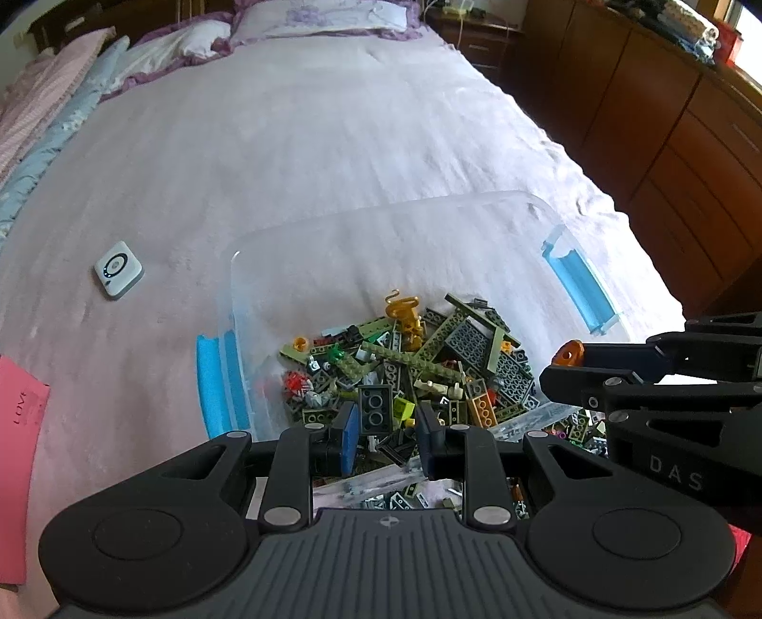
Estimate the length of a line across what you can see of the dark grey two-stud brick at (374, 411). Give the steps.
Physical span ≈ 2.3 cm
Edges: (374, 386), (375, 436)
Span in pixels = √((375 - 374)² + (436 - 386)²) = 50 px
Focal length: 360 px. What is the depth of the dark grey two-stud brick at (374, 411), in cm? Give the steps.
Distance from the camera = focal length · physical span / span in pixels = 360 · 2.3 / 50 = 16.6 cm
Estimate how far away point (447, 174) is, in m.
0.533
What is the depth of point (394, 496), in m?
0.282
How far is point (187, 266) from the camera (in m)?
0.401
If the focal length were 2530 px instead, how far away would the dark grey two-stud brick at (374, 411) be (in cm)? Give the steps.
Distance from the camera = focal length · physical span / span in pixels = 2530 · 2.3 / 50 = 116.4 cm
